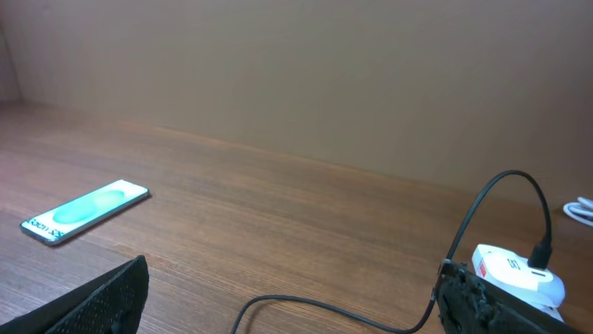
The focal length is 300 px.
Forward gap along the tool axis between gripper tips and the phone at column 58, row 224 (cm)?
Still 23.5 centimetres.
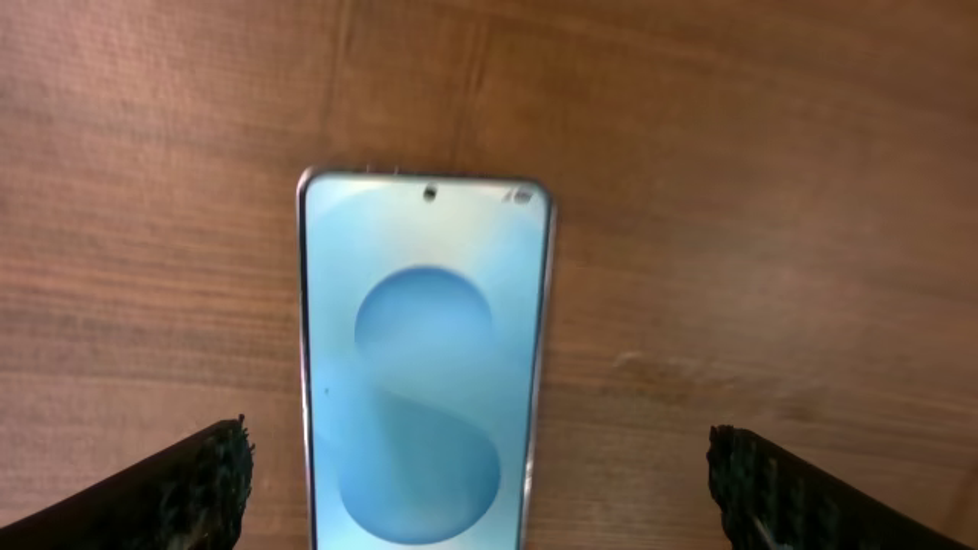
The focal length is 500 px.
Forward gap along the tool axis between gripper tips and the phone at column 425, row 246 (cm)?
Still 6.4 centimetres.
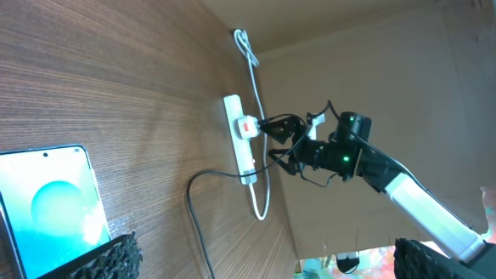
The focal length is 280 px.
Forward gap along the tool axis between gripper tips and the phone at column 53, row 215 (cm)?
Still 9.1 centimetres.
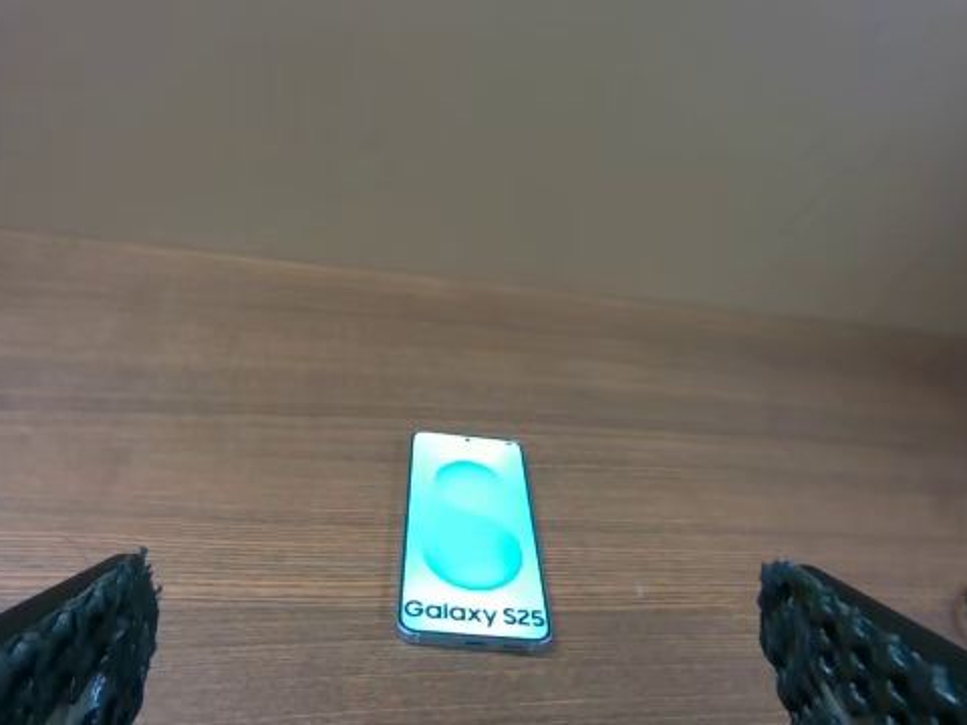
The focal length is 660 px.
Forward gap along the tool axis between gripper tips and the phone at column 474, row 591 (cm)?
Still 15.9 centimetres.
